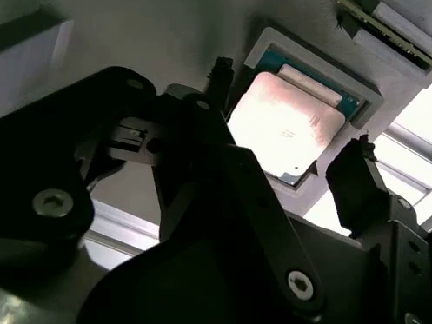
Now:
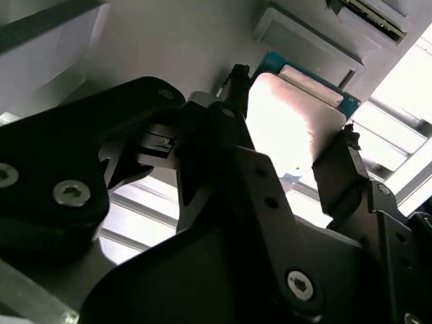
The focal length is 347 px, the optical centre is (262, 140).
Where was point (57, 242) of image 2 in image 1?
on the gripper
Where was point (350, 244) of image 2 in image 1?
on the gripper
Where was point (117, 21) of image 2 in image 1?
[84, 41]
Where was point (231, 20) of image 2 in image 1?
[221, 40]
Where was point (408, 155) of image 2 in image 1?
[427, 191]
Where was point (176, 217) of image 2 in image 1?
hidden
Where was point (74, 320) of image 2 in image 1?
on the gripper
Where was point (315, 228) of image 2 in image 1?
on the gripper
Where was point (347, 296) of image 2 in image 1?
on the gripper
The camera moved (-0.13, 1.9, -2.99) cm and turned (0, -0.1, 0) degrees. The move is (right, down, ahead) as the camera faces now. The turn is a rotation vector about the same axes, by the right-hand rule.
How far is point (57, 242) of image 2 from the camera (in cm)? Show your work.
In image 1: it moves with the camera, so can't triangulate
Depth by eye ≈ 6.0 cm
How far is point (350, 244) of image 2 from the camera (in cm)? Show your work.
In image 1: it moves with the camera, so can't triangulate
Depth by eye ≈ 9.0 cm
